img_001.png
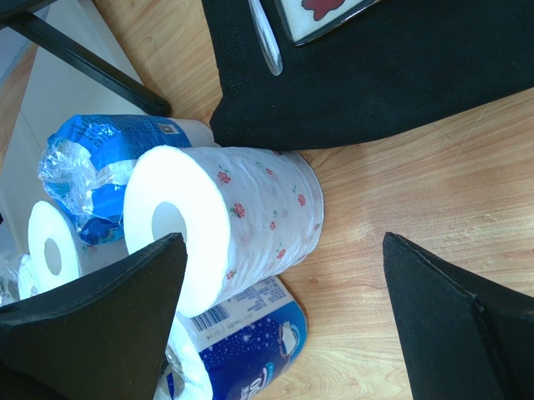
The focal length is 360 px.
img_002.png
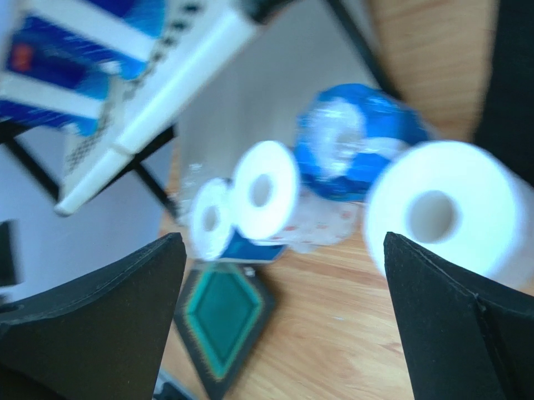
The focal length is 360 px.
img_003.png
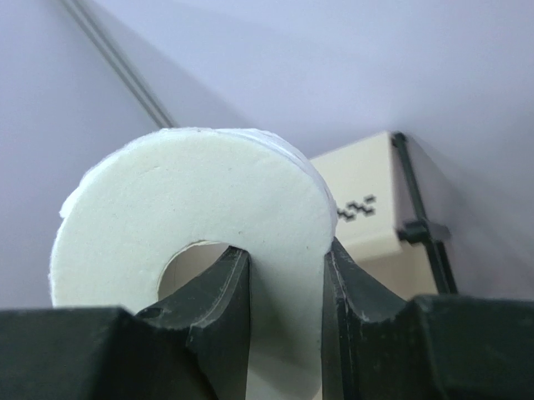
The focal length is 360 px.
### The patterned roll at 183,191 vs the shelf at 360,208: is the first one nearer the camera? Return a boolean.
true

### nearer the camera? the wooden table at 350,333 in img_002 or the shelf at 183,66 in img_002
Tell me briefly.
The shelf is closer.

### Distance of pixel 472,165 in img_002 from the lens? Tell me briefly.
Roughly 0.229 meters from the viewpoint.

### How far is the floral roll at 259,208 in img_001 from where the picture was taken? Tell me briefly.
The camera is 0.228 meters from the floral roll at 259,208 in img_001.

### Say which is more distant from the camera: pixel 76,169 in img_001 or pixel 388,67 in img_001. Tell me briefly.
That would be pixel 76,169 in img_001.

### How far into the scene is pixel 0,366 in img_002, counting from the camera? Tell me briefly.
0.060 meters or so.

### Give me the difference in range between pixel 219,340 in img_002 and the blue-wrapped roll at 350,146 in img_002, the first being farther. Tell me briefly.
0.280 meters farther.

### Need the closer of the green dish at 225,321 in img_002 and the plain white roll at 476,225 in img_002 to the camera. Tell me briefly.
The plain white roll is nearer the lens.

